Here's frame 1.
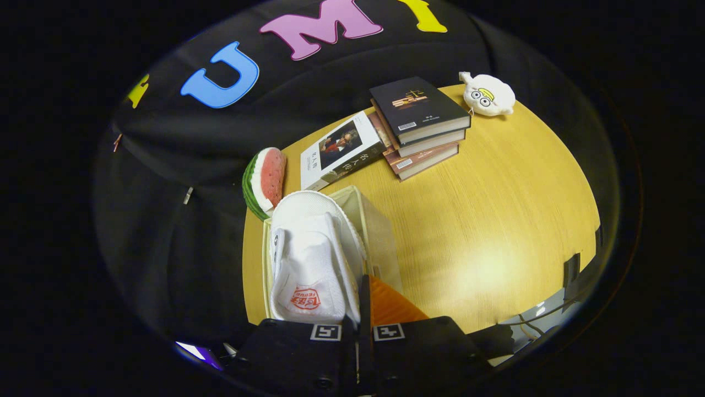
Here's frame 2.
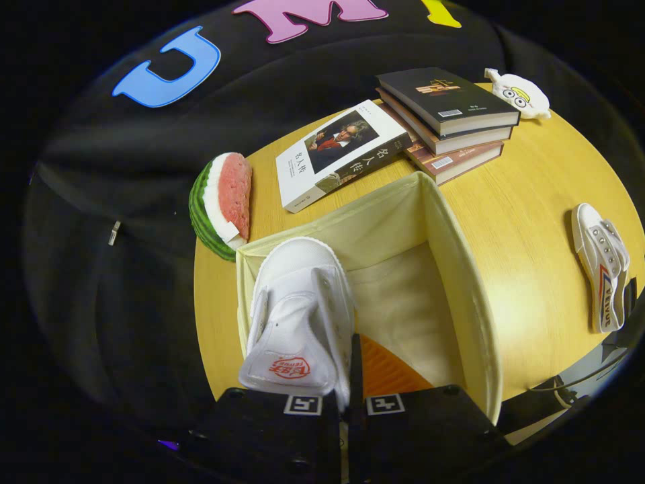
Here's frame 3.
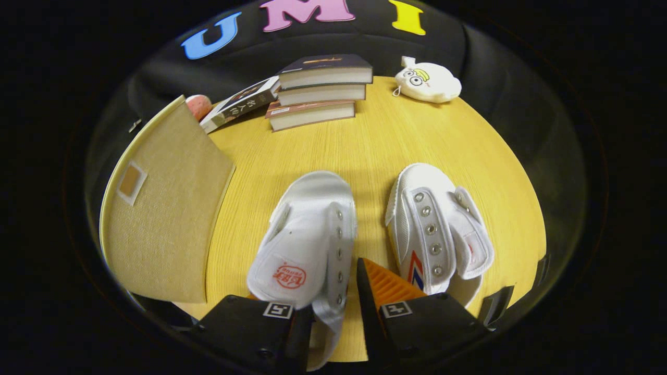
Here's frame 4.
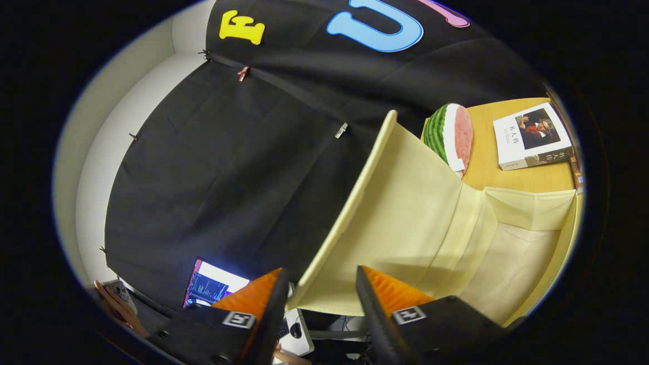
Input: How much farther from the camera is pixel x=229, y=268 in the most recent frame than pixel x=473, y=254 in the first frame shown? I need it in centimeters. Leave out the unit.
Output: 50.4
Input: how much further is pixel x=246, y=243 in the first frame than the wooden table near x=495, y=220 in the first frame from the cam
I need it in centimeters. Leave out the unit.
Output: 35.5
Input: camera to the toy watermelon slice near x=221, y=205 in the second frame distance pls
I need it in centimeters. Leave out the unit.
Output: 42.2
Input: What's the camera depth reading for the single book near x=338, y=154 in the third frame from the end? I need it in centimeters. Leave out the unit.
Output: 35.3
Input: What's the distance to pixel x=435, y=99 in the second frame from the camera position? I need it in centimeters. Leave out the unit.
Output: 24.0
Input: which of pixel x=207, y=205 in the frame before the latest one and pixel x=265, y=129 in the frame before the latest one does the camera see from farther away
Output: pixel x=265, y=129 in the frame before the latest one
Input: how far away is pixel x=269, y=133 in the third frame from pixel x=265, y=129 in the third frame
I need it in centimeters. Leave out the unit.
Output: 2.3
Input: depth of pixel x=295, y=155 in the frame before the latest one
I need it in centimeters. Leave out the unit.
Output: 26.1
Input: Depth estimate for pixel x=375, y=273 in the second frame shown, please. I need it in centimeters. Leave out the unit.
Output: 31.7
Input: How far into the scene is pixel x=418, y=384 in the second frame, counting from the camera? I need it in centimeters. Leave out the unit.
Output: 7.0
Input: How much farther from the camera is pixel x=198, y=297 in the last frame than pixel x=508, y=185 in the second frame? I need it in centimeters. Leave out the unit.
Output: 26.8
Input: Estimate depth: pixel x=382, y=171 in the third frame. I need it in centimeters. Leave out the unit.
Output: 22.5
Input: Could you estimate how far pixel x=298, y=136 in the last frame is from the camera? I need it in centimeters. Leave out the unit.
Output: 99.1
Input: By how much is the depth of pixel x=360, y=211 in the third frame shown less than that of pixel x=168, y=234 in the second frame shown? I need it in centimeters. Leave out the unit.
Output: 60.7
